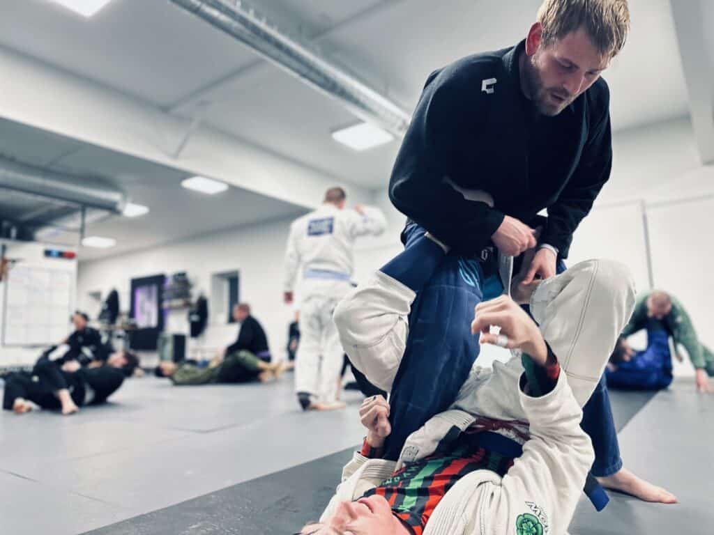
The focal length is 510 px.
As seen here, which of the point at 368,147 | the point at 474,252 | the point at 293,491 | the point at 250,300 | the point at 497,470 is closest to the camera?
the point at 497,470

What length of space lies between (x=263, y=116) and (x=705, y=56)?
435 cm

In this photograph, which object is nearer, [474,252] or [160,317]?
[474,252]

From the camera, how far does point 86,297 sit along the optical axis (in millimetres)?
13219

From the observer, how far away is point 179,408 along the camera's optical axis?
379cm

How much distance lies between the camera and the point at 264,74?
16.6 feet

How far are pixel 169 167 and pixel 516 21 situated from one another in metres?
4.06

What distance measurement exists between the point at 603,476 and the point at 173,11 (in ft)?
14.2

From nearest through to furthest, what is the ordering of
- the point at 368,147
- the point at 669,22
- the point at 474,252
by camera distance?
the point at 474,252 < the point at 669,22 < the point at 368,147

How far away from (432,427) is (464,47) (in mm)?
4498

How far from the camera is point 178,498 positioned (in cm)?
151

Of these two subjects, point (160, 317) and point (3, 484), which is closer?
point (3, 484)

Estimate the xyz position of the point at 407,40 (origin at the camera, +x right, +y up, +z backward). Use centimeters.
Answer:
(46, 205, -463)

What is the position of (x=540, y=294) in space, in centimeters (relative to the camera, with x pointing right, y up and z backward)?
(43, -6, -120)

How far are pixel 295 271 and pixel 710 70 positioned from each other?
3.84 metres

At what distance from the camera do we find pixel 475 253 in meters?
1.28

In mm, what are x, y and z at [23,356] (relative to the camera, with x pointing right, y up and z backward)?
(-5186, -1382, -7965)

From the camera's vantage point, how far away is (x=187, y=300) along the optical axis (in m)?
10.1

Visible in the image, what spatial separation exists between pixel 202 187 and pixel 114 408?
3.80 meters

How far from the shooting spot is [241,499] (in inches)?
57.6

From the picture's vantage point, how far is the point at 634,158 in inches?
255

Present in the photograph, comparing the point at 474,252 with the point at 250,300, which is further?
the point at 250,300

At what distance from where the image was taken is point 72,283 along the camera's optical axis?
8.73 meters
